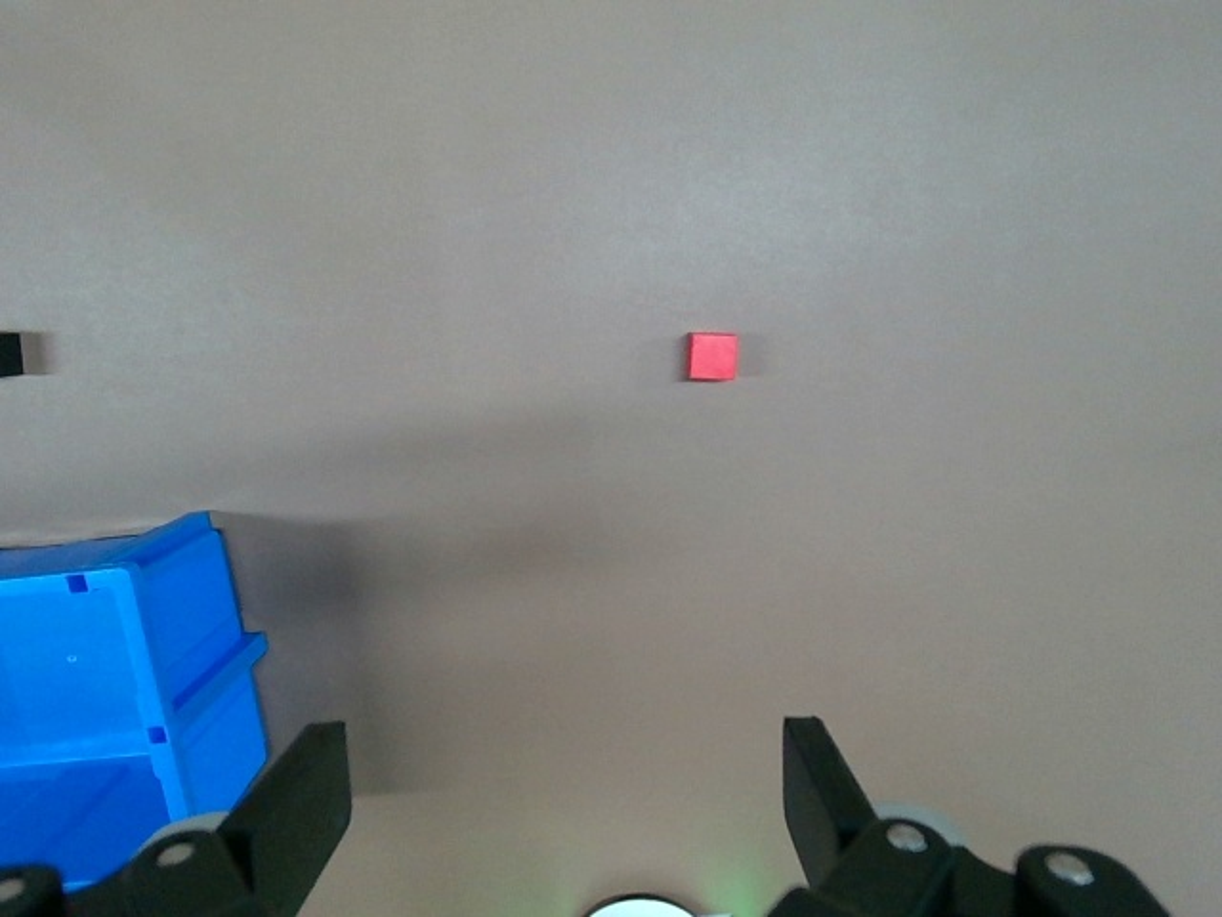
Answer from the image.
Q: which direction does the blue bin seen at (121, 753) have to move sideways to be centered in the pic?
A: right
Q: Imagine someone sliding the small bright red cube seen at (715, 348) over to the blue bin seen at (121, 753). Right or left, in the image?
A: left
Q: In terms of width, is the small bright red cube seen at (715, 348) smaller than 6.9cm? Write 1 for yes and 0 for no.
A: 1
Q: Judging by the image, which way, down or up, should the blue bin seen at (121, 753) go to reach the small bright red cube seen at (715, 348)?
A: up
